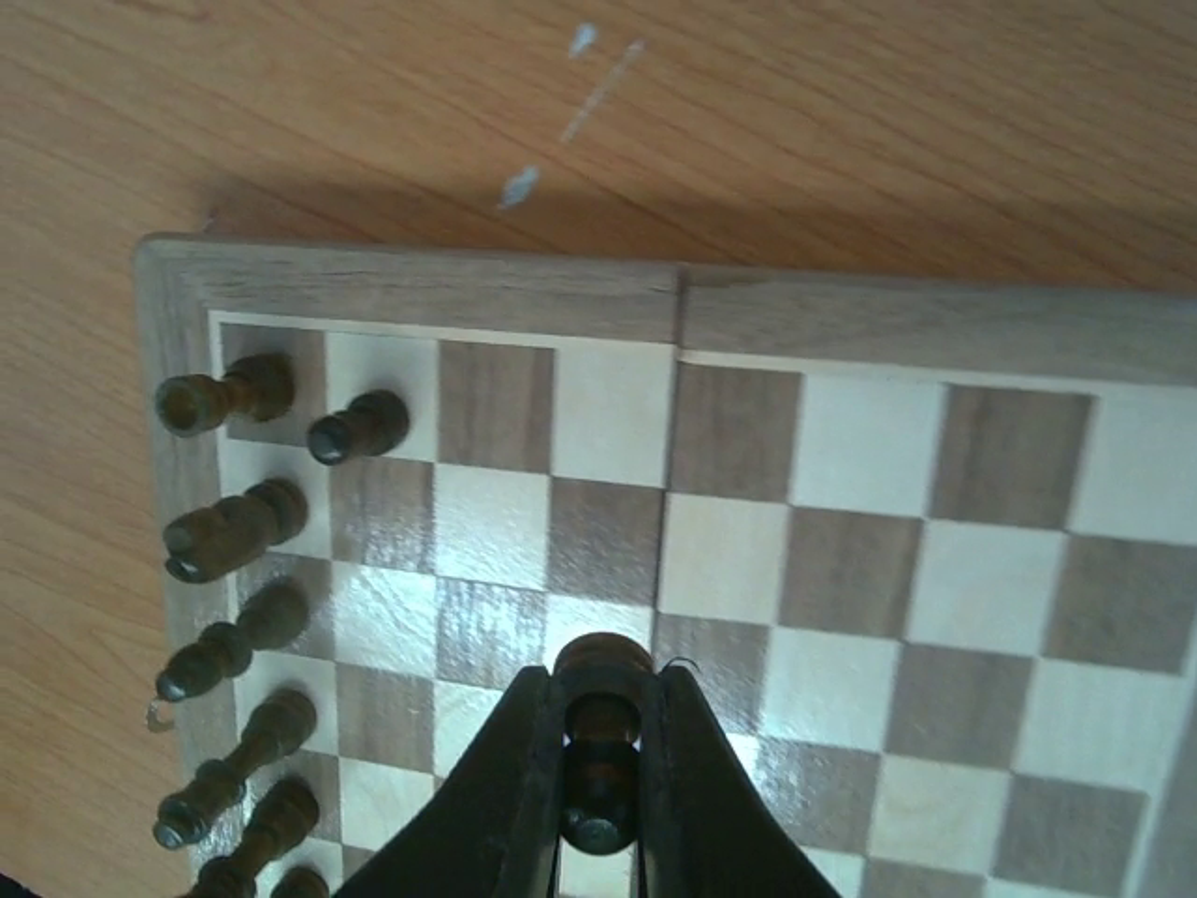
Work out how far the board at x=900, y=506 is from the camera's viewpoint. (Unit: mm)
around 164 millimetres

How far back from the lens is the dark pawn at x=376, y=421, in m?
around 0.17 metres

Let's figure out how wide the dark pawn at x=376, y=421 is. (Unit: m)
around 0.01 metres

